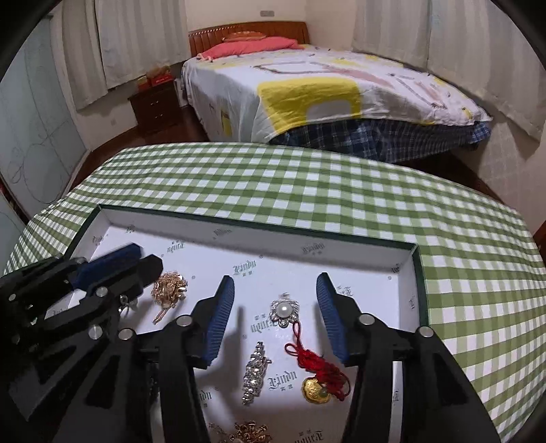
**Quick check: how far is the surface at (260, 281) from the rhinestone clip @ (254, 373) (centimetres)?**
7.0 centimetres

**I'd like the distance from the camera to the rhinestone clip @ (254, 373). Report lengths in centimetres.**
11.2 centimetres

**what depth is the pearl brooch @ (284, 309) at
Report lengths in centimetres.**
14.0 centimetres

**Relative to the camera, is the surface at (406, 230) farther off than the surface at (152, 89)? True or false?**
false

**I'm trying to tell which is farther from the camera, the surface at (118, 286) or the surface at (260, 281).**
the surface at (260, 281)

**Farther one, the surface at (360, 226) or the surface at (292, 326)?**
the surface at (360, 226)

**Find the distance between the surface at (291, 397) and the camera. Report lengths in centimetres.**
10.0 centimetres

